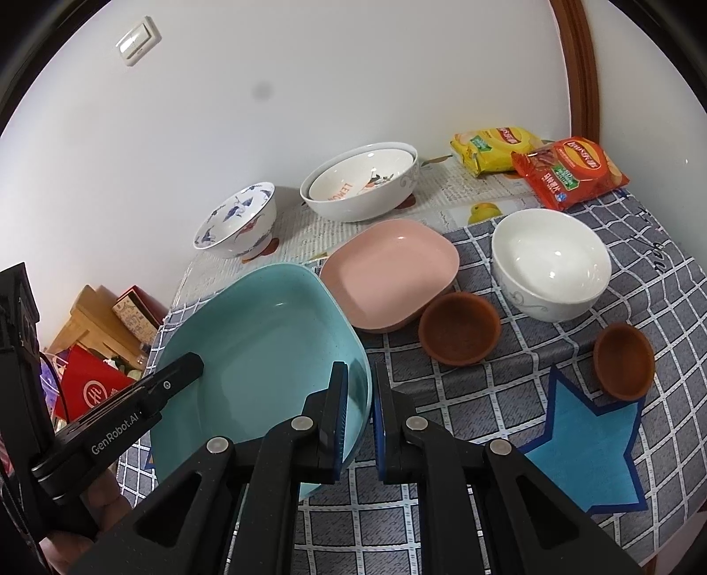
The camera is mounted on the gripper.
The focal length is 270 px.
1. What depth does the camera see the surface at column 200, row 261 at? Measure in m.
Depth: 0.545 m.
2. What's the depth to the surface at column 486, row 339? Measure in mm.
I'd estimate 215 mm.
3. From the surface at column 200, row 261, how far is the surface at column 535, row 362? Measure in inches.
Looks like 25.2 in.
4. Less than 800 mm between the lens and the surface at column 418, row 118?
yes
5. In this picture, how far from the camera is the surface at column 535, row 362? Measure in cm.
It's 19.0 cm away.
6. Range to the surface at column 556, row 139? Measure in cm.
The surface at column 556, row 139 sits about 42.5 cm away.
